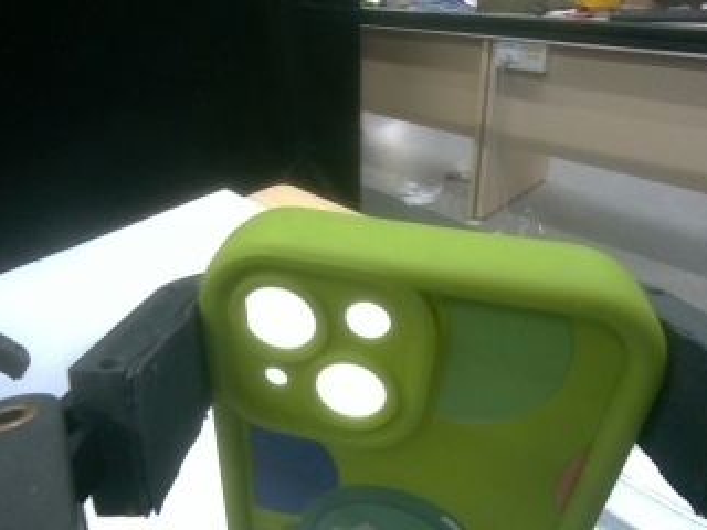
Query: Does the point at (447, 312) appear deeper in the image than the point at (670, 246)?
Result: No
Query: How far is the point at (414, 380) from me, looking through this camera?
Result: ~3.2 inches
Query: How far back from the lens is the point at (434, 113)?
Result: ~73.9 inches
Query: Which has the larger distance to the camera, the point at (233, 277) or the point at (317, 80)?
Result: The point at (317, 80)
